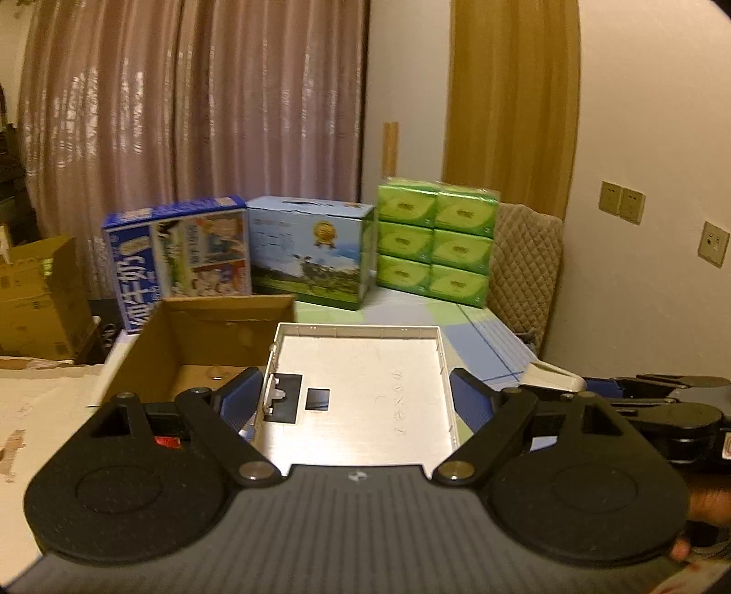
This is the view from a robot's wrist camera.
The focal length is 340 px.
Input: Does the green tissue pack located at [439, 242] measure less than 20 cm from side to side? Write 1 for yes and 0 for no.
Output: 1
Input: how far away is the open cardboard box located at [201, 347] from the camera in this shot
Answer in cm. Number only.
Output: 50.2
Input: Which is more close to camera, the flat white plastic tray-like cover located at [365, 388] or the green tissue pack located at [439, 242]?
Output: flat white plastic tray-like cover
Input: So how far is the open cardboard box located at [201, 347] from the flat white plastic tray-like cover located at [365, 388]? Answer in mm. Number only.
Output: 438
